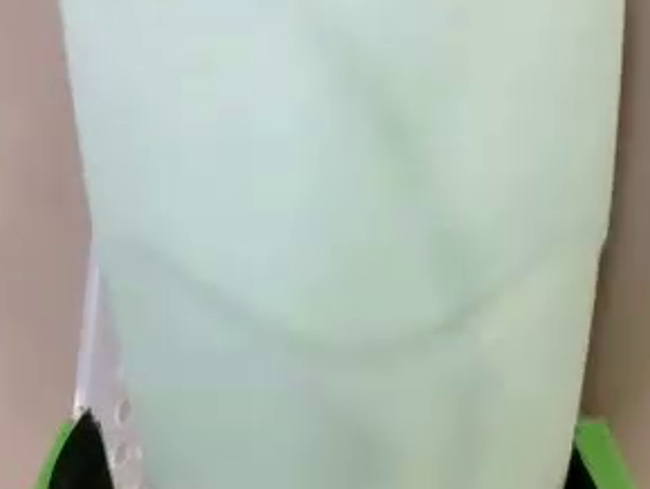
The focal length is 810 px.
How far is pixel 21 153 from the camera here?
29.7 cm

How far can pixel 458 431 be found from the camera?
0.314 feet

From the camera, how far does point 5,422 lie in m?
0.297

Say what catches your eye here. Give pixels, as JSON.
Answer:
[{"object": "green cup", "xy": [350, 283]}]

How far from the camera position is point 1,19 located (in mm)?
303

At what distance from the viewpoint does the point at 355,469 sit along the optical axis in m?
0.096

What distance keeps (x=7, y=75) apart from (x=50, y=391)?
0.124 m

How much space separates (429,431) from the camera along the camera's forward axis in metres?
0.095

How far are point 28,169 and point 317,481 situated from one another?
0.236 meters

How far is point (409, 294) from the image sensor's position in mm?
84

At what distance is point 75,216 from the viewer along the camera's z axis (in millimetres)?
288

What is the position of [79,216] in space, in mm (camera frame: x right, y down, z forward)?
(-89, -10, 287)

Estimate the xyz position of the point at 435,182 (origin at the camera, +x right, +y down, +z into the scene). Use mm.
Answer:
(11, -6, 79)
